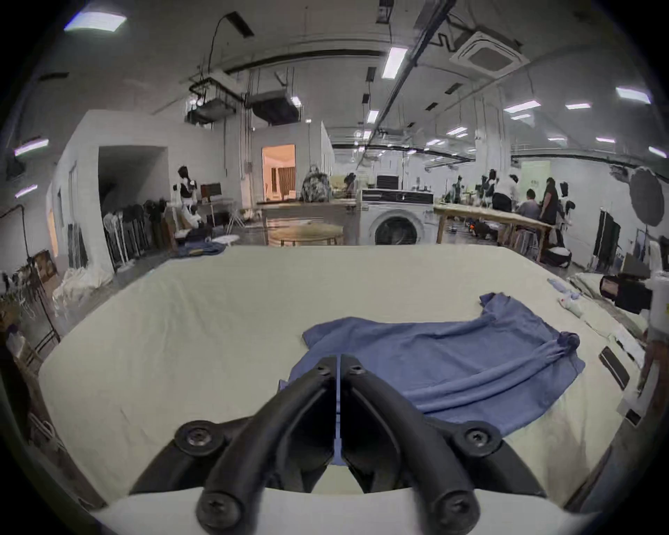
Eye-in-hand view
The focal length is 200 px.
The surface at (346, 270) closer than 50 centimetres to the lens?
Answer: no
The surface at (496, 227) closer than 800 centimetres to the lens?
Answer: yes
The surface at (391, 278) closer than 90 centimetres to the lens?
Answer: yes
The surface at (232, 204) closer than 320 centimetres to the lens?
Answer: no
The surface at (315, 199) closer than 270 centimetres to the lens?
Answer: yes
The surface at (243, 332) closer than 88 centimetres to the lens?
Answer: yes
